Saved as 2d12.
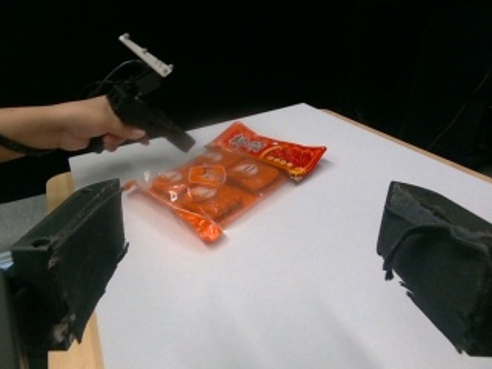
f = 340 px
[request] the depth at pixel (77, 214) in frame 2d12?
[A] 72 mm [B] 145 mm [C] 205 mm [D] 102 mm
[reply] [A] 72 mm
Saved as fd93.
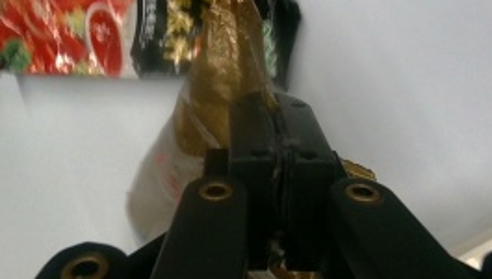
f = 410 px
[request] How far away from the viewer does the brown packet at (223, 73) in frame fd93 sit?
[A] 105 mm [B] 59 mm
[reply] [A] 105 mm
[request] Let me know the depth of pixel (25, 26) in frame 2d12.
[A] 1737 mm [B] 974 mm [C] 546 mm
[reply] [B] 974 mm
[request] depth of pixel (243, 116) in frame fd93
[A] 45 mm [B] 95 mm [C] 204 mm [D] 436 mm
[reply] [B] 95 mm
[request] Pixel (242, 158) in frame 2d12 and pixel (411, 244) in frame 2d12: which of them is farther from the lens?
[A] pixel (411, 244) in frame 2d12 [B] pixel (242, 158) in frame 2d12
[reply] [B] pixel (242, 158) in frame 2d12
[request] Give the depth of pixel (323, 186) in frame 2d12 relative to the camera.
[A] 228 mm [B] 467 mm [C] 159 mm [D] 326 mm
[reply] [B] 467 mm
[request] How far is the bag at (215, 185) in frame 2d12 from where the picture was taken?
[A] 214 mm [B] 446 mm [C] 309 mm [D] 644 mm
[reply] [B] 446 mm
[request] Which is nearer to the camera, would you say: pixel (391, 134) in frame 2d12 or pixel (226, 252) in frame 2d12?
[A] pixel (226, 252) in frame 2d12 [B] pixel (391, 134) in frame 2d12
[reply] [A] pixel (226, 252) in frame 2d12
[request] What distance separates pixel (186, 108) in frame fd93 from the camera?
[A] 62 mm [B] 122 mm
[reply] [B] 122 mm
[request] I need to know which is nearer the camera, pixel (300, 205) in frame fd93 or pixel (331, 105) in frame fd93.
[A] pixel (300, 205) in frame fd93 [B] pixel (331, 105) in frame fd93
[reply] [A] pixel (300, 205) in frame fd93
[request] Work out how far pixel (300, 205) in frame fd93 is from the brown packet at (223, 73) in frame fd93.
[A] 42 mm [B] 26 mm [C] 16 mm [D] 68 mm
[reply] [A] 42 mm
